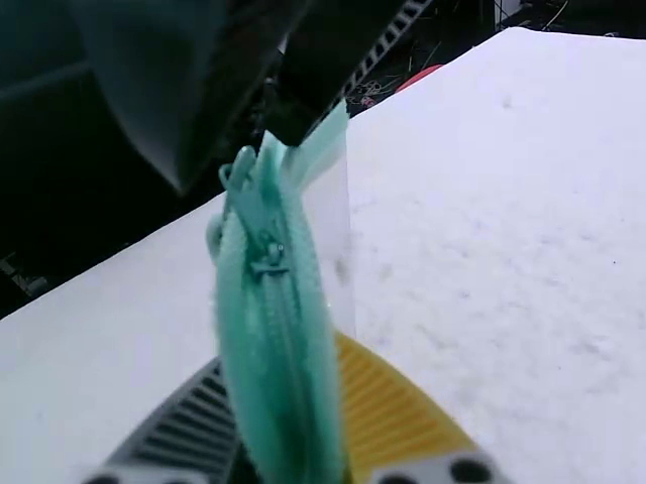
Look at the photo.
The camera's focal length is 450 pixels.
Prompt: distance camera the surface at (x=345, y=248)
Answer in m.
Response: 0.408 m, roughly.

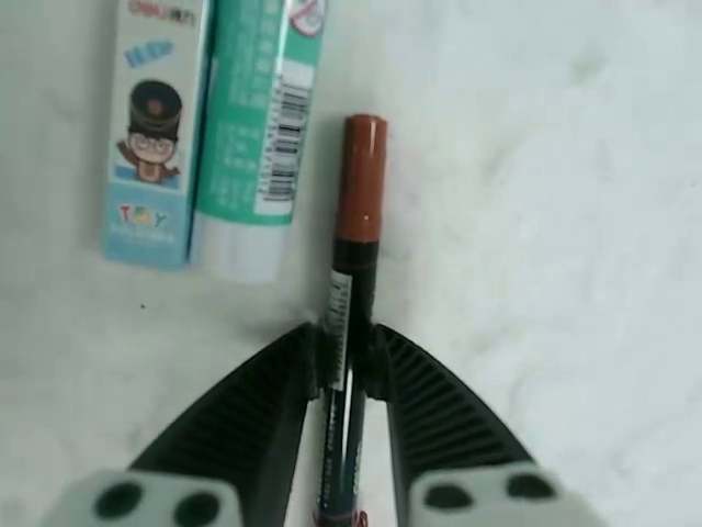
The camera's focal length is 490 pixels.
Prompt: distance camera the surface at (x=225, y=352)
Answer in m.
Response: 0.129 m, roughly.

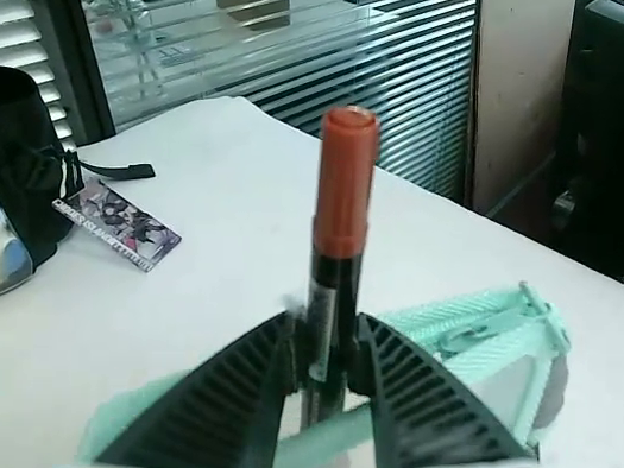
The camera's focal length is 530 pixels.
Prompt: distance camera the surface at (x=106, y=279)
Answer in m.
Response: 0.461 m, roughly.

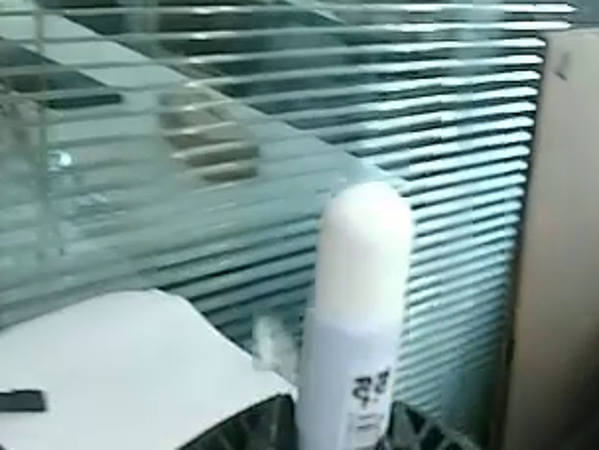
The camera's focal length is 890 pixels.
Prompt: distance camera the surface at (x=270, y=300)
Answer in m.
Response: 1.037 m, roughly.

